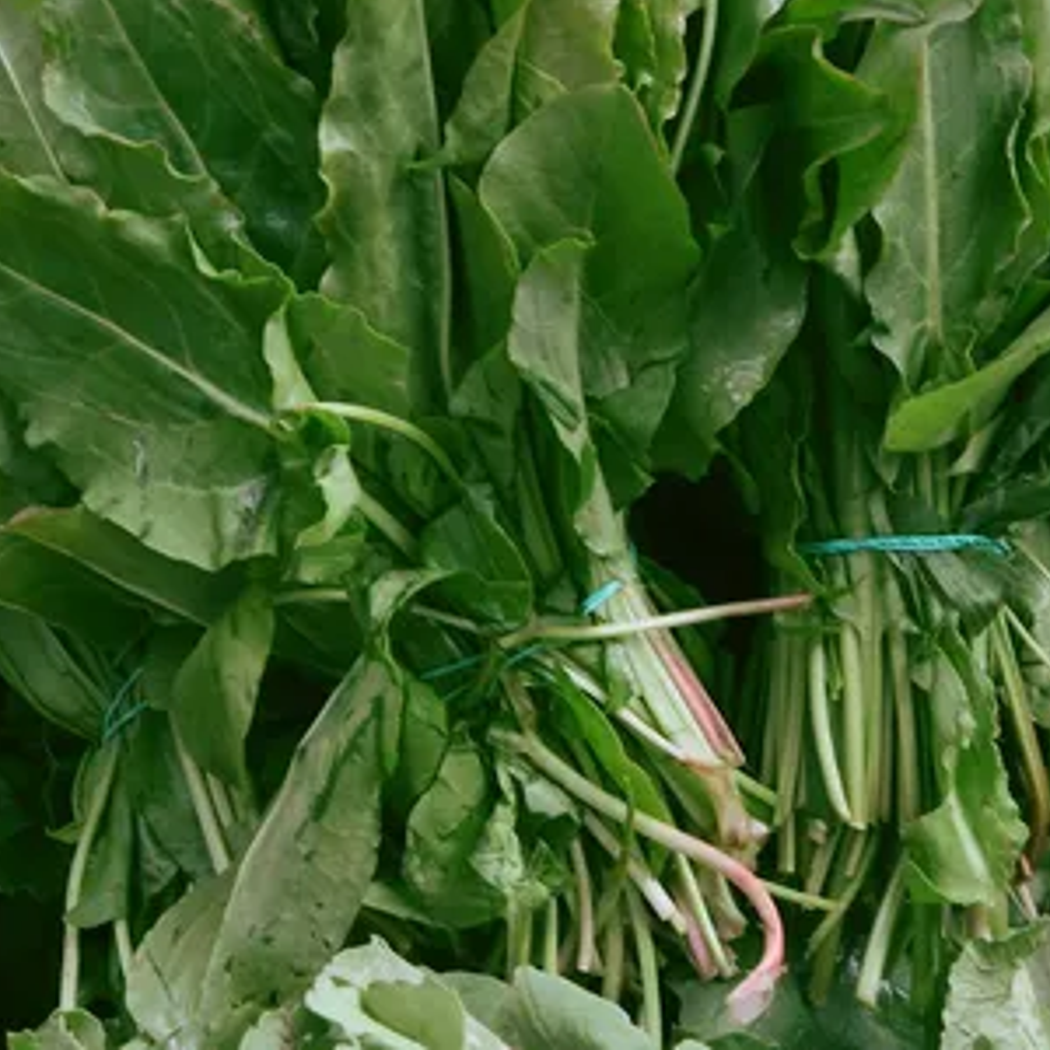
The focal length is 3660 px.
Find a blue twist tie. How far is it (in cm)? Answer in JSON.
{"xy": [908, 544], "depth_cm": 77.1}
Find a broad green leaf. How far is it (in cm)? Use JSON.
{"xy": [397, 127], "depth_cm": 73.4}
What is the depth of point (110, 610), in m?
0.769
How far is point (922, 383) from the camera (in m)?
0.761
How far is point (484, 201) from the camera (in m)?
0.730
